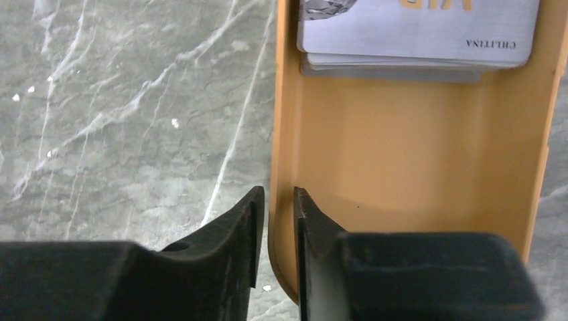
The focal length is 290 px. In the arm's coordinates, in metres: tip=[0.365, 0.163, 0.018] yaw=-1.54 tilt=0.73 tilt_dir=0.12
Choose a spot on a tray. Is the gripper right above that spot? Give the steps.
Tray: at (412, 155)
Where the gripper would land: (278, 195)
Gap right in the picture ≈ 0.070 m
Gap up in the picture ≈ 0.020 m
Picture right, in the arm's axes = (cos(yaw), sin(yaw)) = (cos(-1.54), sin(-1.54)) = (0.031, -1.000)
Picture up, in the arm's axes = (-sin(yaw), cos(yaw)) = (1.000, 0.031)
Move = gap right × picture right + gap up × picture up = 0.070 × (0.031, -1.000) + 0.020 × (1.000, 0.031) = (0.022, -0.069) m
New position = tip + move = (0.365, 0.163) + (0.022, -0.069) = (0.387, 0.094) m
Distance to move = √(0.022² + (-0.069)²) = 0.072 m
Lined up (within 0.02 m)? 0.072 ≥ 0.02, so no
